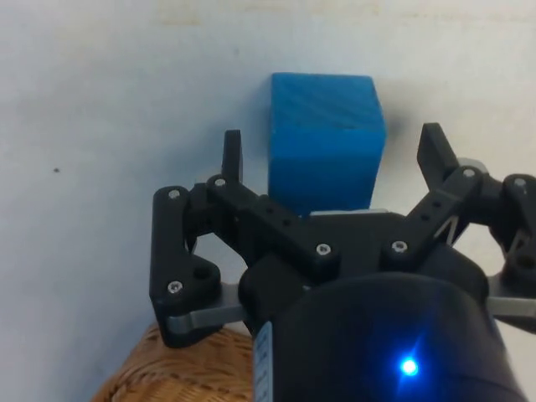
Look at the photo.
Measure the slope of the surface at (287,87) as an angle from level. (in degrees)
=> 89°
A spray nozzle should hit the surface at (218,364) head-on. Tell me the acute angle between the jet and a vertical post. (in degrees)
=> 59°
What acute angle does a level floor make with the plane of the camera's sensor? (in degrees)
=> 40°
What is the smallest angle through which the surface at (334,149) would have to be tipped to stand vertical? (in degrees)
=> 83°
